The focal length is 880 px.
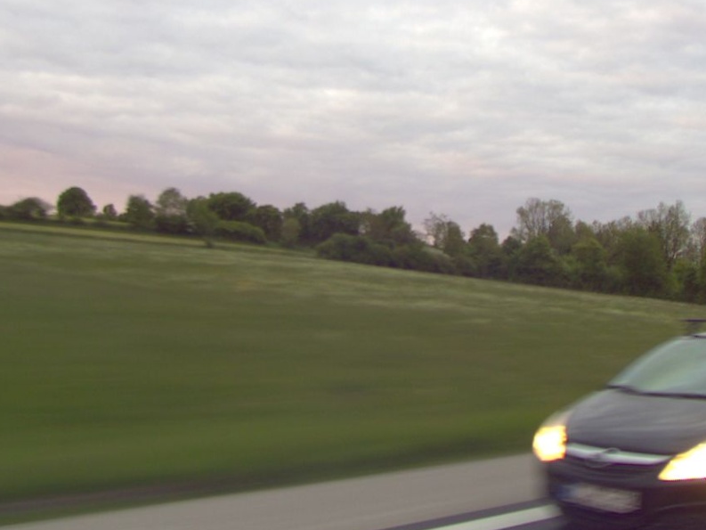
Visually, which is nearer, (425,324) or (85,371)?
(85,371)

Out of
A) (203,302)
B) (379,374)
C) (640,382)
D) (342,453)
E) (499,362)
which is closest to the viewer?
(640,382)

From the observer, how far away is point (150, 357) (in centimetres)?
1947

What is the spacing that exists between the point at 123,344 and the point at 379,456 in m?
12.8

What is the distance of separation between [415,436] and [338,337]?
55.5 ft

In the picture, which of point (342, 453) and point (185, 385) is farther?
point (185, 385)

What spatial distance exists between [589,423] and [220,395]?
10.2 meters

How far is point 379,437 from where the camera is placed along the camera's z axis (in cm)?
968

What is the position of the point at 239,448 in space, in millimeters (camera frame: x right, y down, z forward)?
(-1164, 1802, 8971)

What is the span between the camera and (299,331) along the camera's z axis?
28750 mm

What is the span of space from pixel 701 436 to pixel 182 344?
17.4 metres

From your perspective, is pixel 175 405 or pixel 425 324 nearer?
pixel 175 405

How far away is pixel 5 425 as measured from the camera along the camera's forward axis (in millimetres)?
12190

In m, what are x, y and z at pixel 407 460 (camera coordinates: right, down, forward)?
(0.59, 2.01, 9.35)

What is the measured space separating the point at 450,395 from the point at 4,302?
1633 cm

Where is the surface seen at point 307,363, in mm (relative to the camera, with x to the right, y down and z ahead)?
(-1070, 2291, 21072)

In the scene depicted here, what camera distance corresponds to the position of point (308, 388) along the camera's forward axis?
17.2 meters

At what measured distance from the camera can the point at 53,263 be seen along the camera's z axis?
5843cm

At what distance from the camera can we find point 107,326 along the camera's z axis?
24.9 metres

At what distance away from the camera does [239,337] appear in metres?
23.5

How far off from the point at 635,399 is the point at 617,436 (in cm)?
48

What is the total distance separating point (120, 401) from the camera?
571 inches

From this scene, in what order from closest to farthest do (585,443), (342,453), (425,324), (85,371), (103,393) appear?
(585,443) < (342,453) < (103,393) < (85,371) < (425,324)
